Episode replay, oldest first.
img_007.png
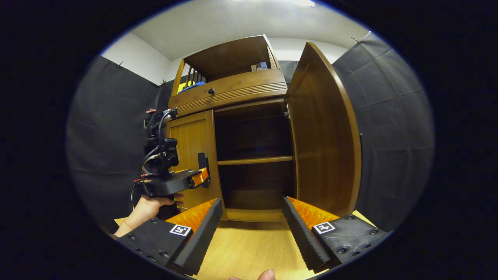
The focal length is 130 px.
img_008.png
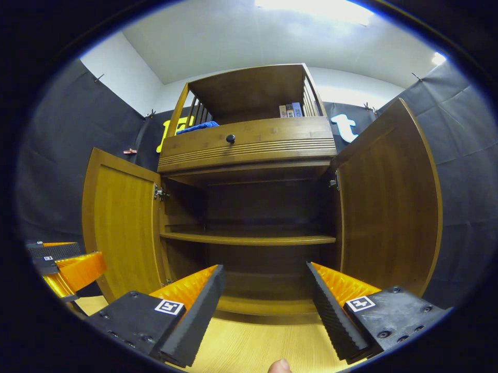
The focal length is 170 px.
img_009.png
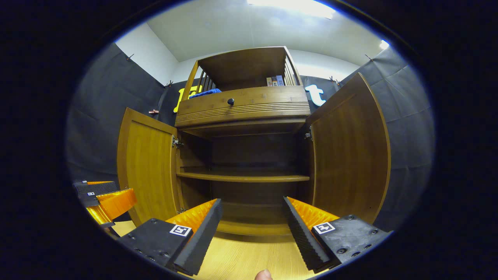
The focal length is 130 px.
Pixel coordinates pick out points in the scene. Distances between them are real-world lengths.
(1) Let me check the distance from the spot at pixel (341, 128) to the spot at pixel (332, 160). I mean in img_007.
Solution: They're about 2 inches apart.
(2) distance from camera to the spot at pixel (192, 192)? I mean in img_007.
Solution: About 18 inches from the camera.
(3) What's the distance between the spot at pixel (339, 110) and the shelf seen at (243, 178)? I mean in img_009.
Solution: I'd say 15 inches.
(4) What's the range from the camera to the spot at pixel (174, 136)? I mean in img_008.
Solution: The spot at pixel (174, 136) sits about 21 inches away.
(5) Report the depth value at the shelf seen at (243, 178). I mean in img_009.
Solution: The shelf seen at (243, 178) sits about 17 inches away.
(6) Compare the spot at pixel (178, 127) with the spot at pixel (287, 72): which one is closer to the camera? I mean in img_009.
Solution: Looks like the spot at pixel (178, 127).
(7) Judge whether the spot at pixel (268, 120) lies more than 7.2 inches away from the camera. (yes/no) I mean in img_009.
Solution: Yes.
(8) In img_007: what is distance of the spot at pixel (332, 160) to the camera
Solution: The spot at pixel (332, 160) sits about 6 inches away.
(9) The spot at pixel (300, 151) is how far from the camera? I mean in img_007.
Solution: 12 inches from the camera.
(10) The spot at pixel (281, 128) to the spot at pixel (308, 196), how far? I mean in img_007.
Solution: The distance is about 20 inches.
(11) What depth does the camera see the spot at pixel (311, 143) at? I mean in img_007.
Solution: 9 inches, roughly.
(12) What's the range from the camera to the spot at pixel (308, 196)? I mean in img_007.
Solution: The camera is 10 inches from the spot at pixel (308, 196).
